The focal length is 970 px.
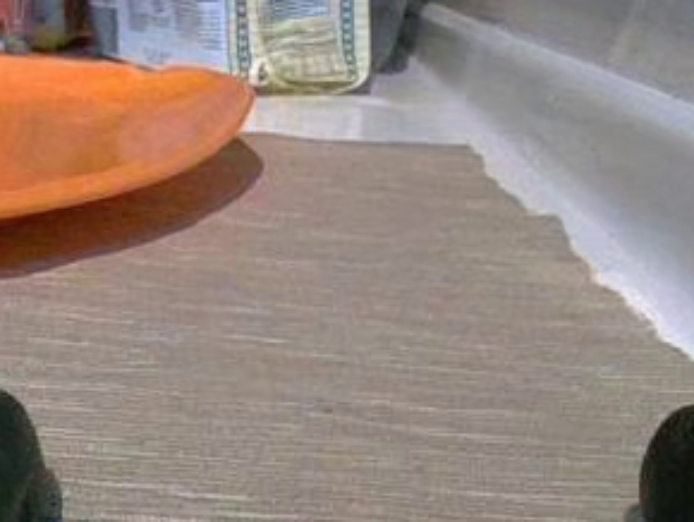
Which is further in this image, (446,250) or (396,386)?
(446,250)

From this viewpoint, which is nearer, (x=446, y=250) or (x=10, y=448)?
(x=10, y=448)

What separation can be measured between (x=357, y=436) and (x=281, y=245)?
0.08 meters

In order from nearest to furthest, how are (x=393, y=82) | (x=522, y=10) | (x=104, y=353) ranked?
(x=104, y=353) < (x=522, y=10) < (x=393, y=82)

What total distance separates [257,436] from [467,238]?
112 millimetres

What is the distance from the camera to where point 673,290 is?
0.19 meters

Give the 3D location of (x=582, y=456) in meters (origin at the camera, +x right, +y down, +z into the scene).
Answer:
(0.030, 0.025, 0.125)

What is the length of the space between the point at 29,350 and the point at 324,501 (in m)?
0.06

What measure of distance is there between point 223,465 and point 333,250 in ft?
0.30

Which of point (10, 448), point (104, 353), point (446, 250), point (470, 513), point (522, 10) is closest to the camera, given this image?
point (10, 448)

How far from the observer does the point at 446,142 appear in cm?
33.1

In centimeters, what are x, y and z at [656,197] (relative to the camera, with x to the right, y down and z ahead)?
(6.7, -1.3, 21.7)

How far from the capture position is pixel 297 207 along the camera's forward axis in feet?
0.76

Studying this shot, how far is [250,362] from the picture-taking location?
14.1cm

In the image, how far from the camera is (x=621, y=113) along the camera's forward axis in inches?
9.95

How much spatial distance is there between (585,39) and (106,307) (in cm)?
20.7

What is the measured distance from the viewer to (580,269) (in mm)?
207

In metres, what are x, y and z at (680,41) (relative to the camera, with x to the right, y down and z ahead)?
(0.079, -0.052, 0.243)

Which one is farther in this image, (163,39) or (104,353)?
(163,39)

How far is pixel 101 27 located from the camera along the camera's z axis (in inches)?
19.06

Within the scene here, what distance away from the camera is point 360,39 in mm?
446

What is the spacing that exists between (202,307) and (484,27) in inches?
12.74

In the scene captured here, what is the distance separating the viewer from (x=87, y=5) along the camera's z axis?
1.627ft
